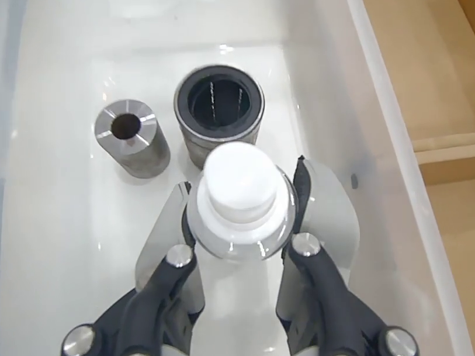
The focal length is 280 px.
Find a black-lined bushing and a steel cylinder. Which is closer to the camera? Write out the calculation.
Black-lined bushing: at (219, 112), depth ≈ 19.3 cm
Steel cylinder: at (132, 137), depth ≈ 16.9 cm
Depths: 16.9 < 19.3
Closer: steel cylinder
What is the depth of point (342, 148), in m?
0.18
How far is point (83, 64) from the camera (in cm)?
23.1
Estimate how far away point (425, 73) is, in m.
0.26
